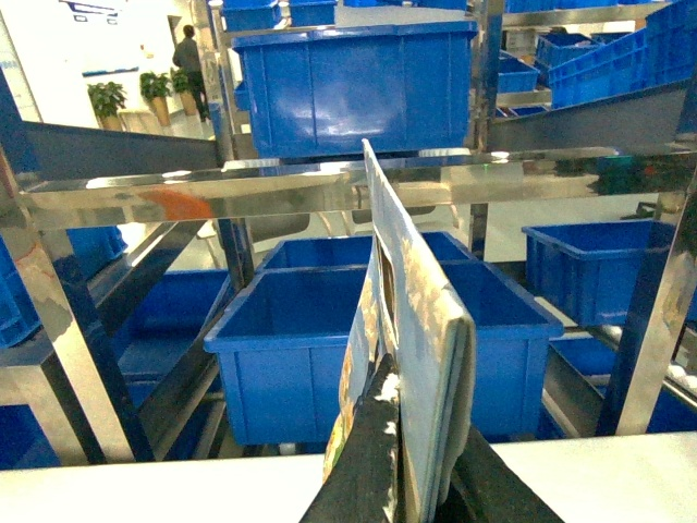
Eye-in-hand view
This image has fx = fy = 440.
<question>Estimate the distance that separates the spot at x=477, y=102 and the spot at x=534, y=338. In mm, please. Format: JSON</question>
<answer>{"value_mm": 696}</answer>
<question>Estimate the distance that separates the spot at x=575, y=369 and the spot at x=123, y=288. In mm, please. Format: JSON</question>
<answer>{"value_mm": 701}</answer>
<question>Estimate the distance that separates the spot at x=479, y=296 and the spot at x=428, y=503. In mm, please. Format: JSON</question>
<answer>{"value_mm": 830}</answer>
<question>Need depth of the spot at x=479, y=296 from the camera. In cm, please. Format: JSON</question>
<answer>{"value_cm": 86.6}</answer>
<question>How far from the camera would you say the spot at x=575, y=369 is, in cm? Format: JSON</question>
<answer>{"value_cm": 66.3}</answer>
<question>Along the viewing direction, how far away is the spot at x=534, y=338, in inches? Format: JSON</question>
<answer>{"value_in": 22.2}</answer>
